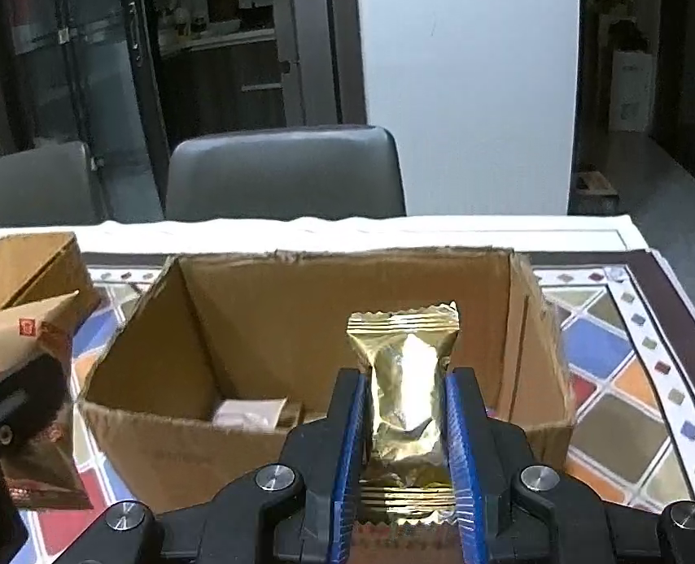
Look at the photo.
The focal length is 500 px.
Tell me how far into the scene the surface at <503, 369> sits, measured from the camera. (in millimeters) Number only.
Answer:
344
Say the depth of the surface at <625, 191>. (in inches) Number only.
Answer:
89.4
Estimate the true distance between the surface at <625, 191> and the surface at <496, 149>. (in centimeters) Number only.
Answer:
137.3
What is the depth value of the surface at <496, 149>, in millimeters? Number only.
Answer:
1339
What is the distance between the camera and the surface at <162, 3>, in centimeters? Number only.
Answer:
333.5
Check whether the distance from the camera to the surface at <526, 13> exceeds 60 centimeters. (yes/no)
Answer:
yes
